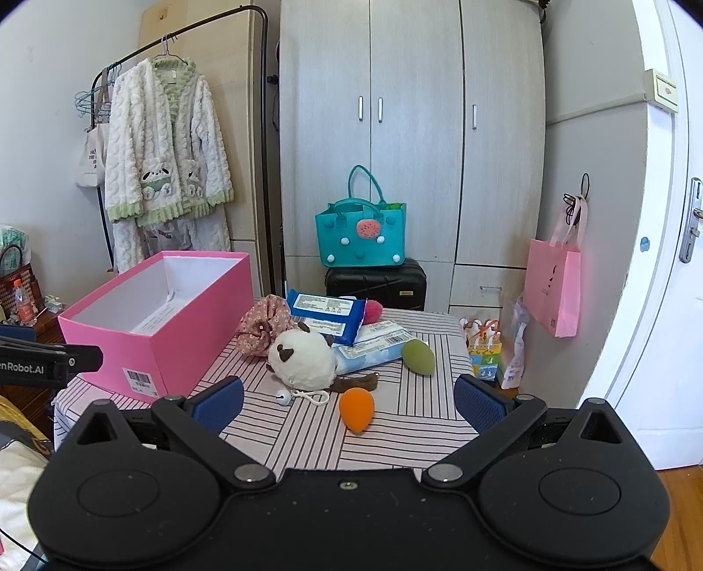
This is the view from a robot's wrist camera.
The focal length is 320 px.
dist the teal bag at (360, 240) to the point at (88, 178)?
1300 millimetres
What is the depth value of the pale pack at (374, 347)?
454 millimetres
Let me know the depth of the pink bag at (552, 292).
881 millimetres
